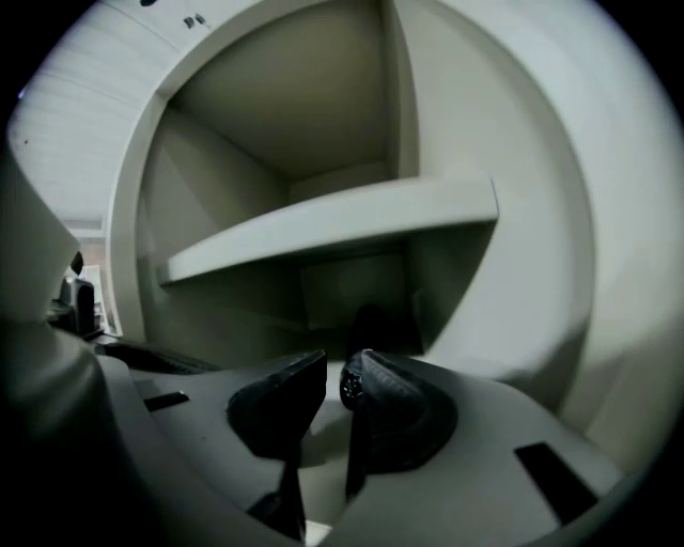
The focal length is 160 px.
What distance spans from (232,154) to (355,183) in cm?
30.1

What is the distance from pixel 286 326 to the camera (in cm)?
37.0

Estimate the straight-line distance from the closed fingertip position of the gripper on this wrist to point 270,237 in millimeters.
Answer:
82

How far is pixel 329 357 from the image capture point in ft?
1.034

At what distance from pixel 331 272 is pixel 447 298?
0.339 m

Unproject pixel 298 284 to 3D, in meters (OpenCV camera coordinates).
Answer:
(-0.131, 0.038, 0.461)

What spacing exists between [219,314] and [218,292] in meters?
0.033

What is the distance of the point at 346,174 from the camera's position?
40.9cm

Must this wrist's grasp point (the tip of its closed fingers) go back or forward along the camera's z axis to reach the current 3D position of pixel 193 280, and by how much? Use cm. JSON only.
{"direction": "forward", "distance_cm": 5.8}

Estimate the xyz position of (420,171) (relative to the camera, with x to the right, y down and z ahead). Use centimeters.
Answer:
(8.7, -11.3, 15.4)

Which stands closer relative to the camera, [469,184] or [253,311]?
[469,184]

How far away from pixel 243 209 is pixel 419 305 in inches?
14.99

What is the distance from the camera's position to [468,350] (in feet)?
0.340

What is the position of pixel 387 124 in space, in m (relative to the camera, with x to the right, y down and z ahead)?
(0.090, -0.302, 0.256)

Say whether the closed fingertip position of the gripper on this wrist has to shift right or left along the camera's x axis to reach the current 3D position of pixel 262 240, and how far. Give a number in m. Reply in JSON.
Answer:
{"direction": "left", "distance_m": 0.039}

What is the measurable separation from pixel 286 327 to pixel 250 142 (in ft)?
1.363

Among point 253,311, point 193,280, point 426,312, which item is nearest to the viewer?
point 193,280

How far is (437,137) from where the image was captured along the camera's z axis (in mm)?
95

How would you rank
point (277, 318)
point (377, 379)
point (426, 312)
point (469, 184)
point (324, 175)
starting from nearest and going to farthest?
point (469, 184), point (377, 379), point (426, 312), point (277, 318), point (324, 175)

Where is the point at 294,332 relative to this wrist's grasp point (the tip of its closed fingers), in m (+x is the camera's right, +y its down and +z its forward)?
(-0.121, 0.107, 0.290)

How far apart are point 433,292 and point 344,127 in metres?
0.341

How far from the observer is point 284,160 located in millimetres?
340

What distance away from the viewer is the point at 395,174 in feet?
0.926

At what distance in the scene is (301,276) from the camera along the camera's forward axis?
0.474 meters

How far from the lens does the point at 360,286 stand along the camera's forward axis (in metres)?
0.442

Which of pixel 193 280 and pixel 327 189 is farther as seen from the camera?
pixel 327 189

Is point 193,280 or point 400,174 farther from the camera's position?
point 400,174
